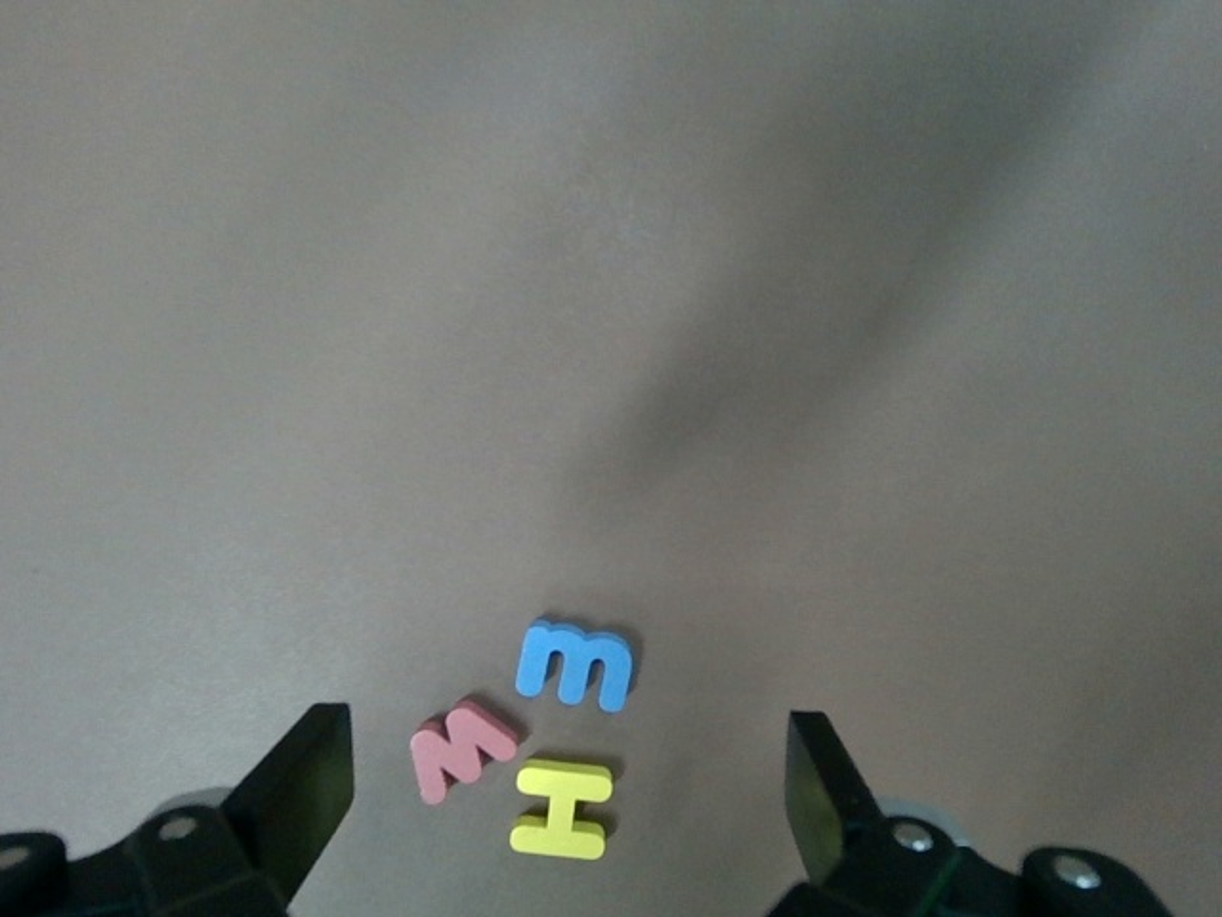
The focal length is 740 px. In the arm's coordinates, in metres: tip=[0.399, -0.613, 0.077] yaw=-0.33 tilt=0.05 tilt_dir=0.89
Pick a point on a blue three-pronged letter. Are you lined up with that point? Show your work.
Blue three-pronged letter: pixel (573, 663)
Spot straight below the gripper: (581, 649)
Error right in the image ≈ -0.003 m
Error up in the image ≈ -0.004 m
Image right, in the arm's axes = (cos(yaw), sin(yaw)) = (cos(-0.33), sin(-0.33)) = (0.946, -0.324)
Image up, in the arm's axes = (-sin(yaw), cos(yaw)) = (0.324, 0.946)
Move = error right * image right + error up * image up = -0.003 * (0.946, -0.324) + (-0.004) * (0.324, 0.946) = (-0.004, -0.003) m
Goal = tip + move = (0.399, -0.613) + (-0.004, -0.003) = (0.395, -0.616) m
Distance to move = sqrt((-0.004)^2 + (-0.003)^2) = 0.005 m
Lined up (within 0.02 m)? 0.005 < 0.02, so yes
